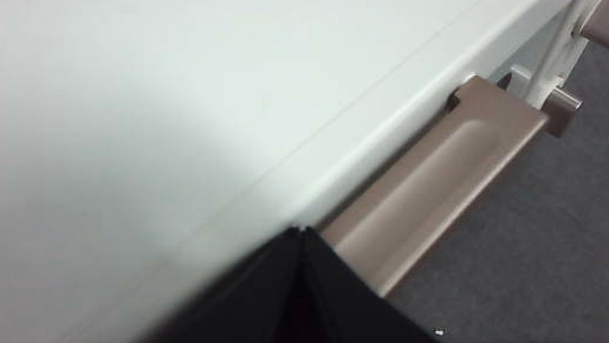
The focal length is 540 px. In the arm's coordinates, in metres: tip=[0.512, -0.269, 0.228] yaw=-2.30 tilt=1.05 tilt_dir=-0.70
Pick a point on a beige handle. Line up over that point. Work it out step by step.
Beige handle: at (433, 179)
Spot straight below the gripper: (304, 267)
Offset right in the image ~ 0.035 m
Offset up in the image ~ 0.031 m
Image right, in the arm's axes = (cos(yaw), sin(yaw)) = (cos(-2.30), sin(-2.30)) = (-0.666, -0.746)
Image up, in the arm's axes = (-sin(yaw), cos(yaw)) = (0.746, -0.666)
Move = offset right * image right + offset up * image up = 0.035 * (-0.666, -0.746) + 0.031 * (0.746, -0.666) = (0.000, -0.047) m
New position = tip + move = (0.512, -0.269) + (0.000, -0.047) = (0.512, -0.316) m
Distance to move = sqrt(0.000**2 + (-0.047)**2) = 0.047 m
Lined up before the move (within 0.02 m)? 0.047 >= 0.02, so no
